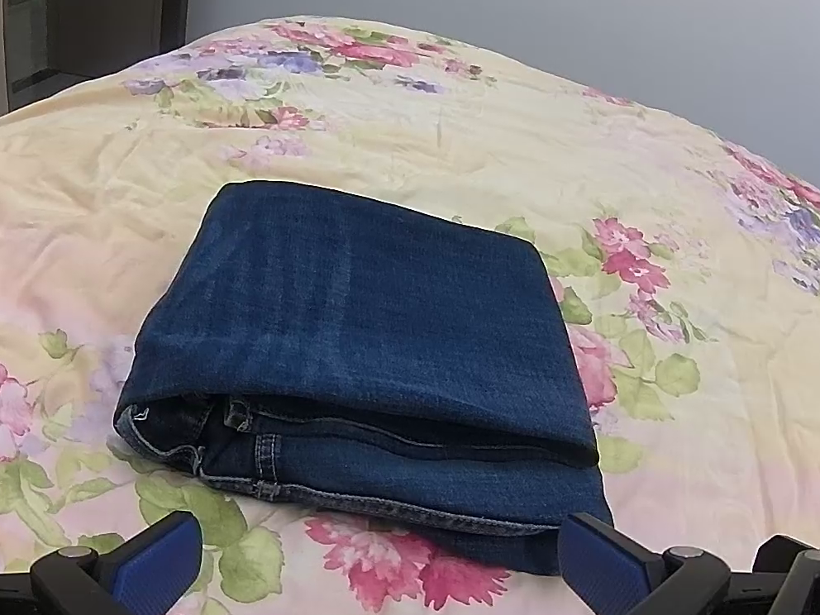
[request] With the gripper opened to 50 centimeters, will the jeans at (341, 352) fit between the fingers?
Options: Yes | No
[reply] Yes
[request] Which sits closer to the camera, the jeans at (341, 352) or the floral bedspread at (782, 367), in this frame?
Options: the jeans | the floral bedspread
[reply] the jeans
